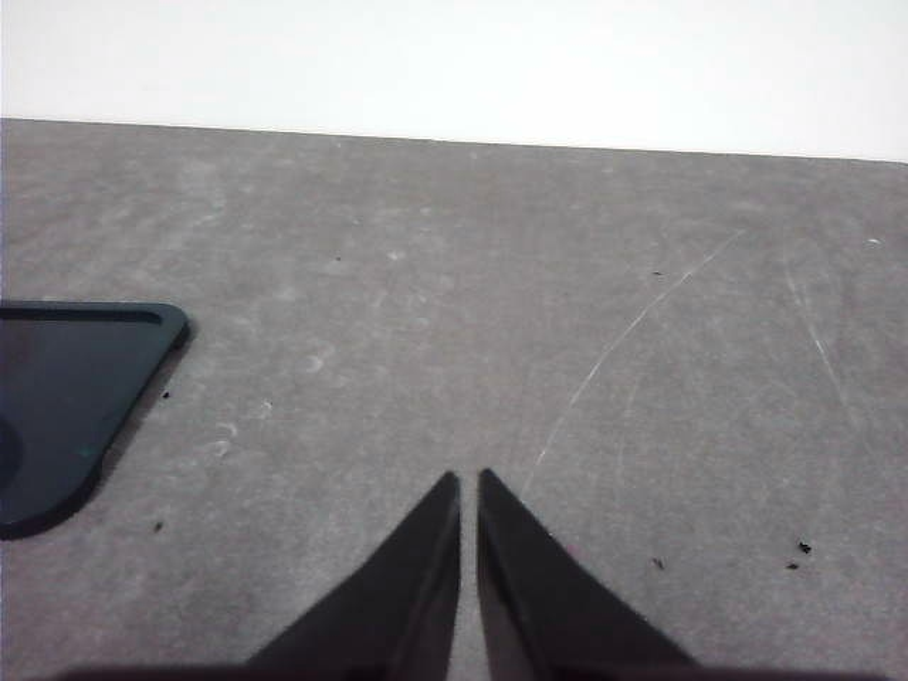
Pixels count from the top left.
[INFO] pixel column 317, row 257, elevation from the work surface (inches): 0.0
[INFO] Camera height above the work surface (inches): 8.2
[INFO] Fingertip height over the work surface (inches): 4.6
